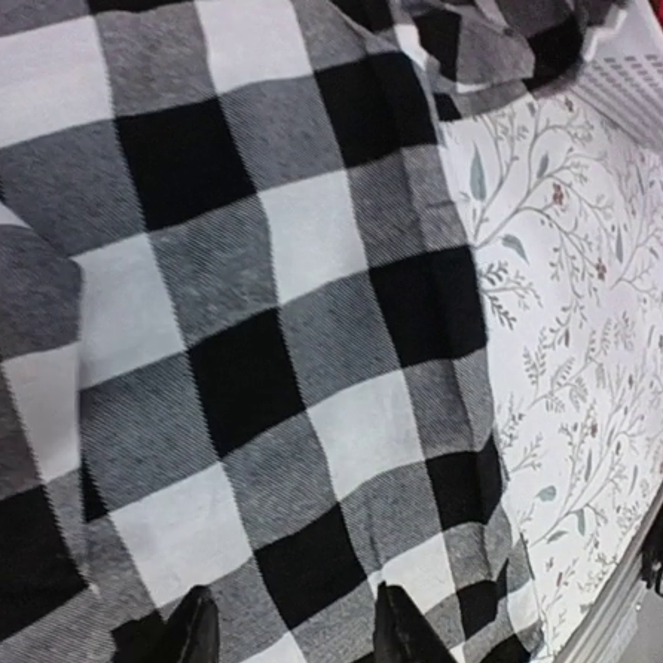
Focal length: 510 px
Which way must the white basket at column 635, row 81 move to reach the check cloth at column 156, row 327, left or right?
Left

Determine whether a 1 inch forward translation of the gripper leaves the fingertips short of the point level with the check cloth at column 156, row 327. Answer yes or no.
Yes

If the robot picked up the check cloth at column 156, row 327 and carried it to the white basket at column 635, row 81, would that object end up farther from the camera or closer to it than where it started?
Farther

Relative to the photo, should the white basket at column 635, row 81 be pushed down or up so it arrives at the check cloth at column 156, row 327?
Down

